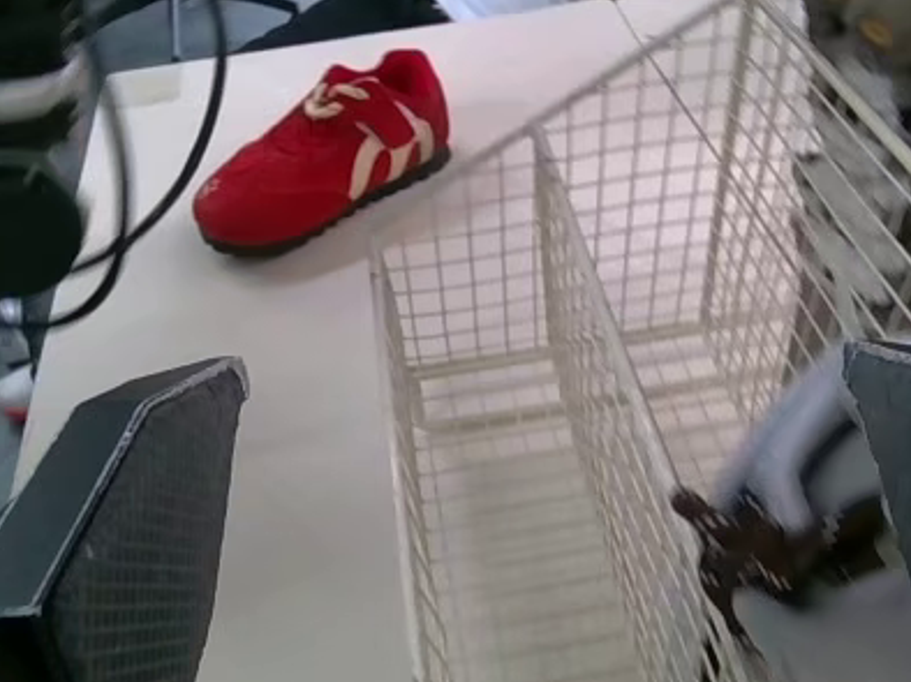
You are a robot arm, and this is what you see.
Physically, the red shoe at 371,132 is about 0.156 m in length.
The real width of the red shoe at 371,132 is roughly 0.069 m.
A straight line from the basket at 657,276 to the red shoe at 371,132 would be 0.177 m long.
